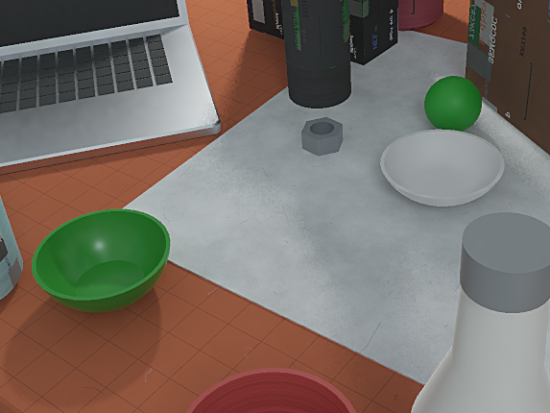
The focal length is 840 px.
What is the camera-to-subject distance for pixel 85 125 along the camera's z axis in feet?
2.530

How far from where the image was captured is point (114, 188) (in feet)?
2.324

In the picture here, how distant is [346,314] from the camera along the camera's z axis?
22.37 inches

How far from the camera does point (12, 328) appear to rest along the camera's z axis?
58.4 cm

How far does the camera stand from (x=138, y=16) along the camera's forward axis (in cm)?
91.4

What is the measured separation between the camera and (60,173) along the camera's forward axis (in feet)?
2.406

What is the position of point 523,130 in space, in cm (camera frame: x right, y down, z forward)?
(21.2, -6.5, 71.8)

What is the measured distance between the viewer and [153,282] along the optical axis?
0.573m

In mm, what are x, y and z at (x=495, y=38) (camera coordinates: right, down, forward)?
(188, -143, 718)

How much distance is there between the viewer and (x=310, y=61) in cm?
75.3

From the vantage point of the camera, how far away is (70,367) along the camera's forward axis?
55.2cm
